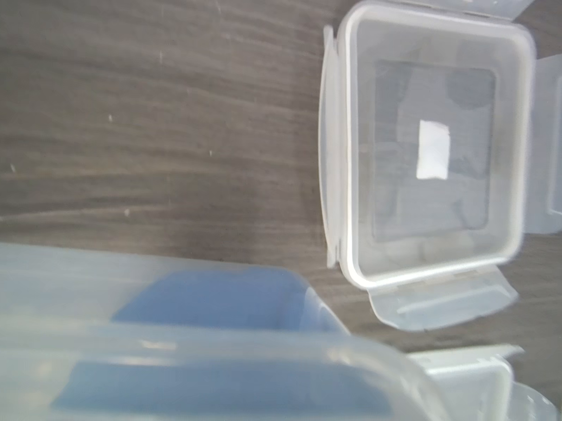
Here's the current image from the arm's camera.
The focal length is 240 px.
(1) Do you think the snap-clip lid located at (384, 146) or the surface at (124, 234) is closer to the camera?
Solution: The surface at (124, 234)
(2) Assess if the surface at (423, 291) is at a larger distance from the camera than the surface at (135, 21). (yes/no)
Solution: Yes
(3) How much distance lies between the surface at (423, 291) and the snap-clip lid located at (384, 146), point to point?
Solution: 106 millimeters
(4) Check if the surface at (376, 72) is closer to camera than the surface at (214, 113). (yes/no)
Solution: No
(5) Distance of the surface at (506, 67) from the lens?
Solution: 209 millimeters
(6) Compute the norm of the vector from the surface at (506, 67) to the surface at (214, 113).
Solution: 234 millimeters
